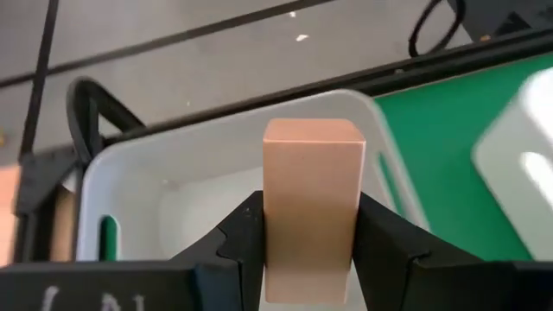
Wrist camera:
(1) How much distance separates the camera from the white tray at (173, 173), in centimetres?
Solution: Maybe 22.8 centimetres.
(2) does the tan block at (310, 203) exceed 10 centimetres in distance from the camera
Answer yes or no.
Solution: No.
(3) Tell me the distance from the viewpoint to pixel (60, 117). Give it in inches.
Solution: It's roughly 53.9 inches from the lens.
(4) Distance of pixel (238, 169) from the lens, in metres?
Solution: Around 0.239 metres.
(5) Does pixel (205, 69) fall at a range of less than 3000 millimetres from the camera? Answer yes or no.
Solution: Yes.
